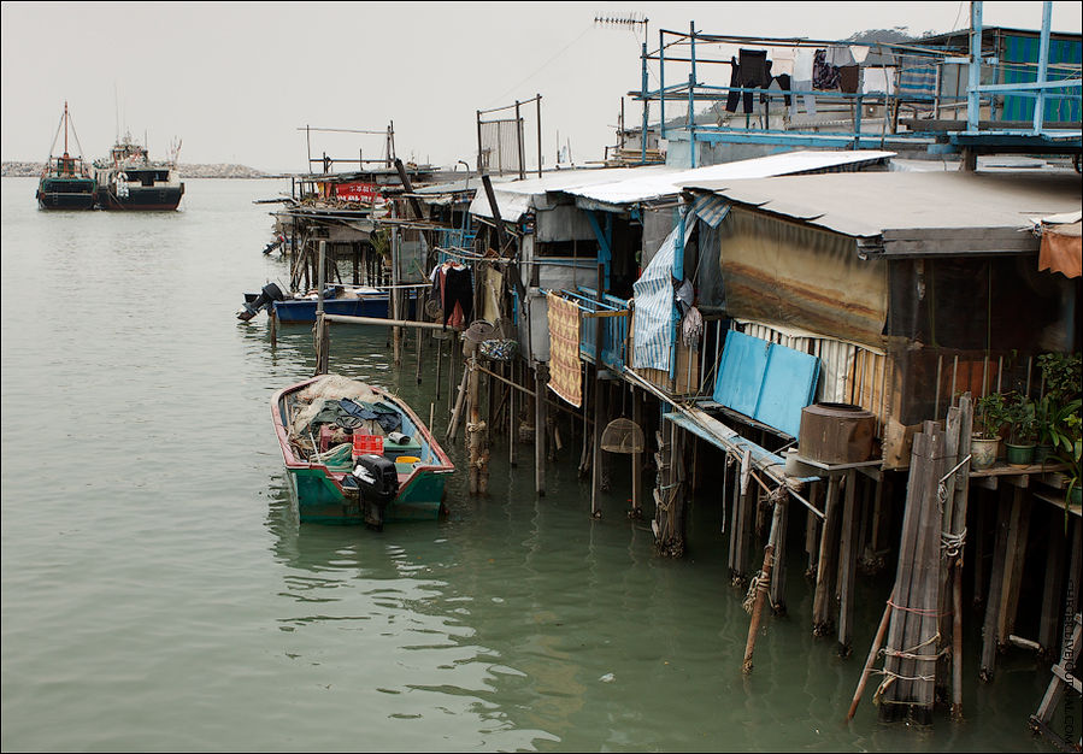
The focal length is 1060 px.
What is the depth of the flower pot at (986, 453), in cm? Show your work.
Opposite edges: (985, 438), (985, 469)
Real size ≈ 25.0 cm
Size in the image = 469 − 438 = 31 px
Depth = focal length × real size / size in the image = 1060 × 25.0 / 31 = 854.8 cm
